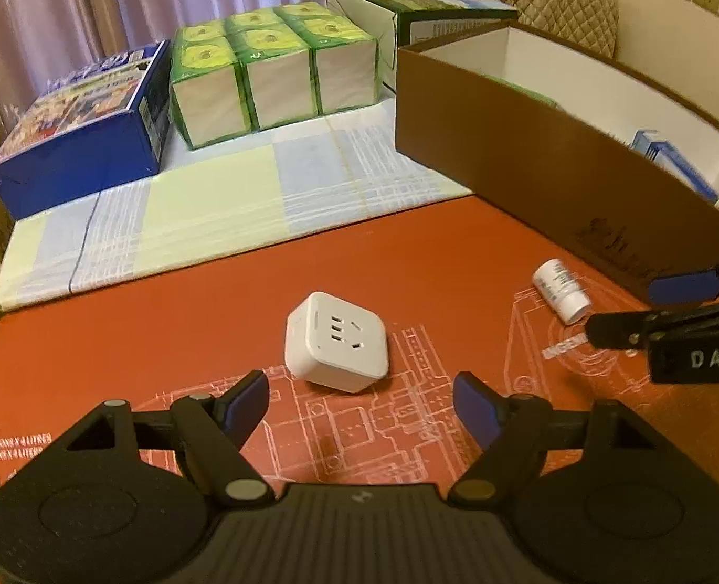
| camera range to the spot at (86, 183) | 35.4 centimeters |
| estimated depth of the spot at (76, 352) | 25.9 centimeters |
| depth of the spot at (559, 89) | 42.2 centimeters |
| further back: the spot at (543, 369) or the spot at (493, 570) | The spot at (543, 369) |
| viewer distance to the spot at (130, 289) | 29.8 centimeters |
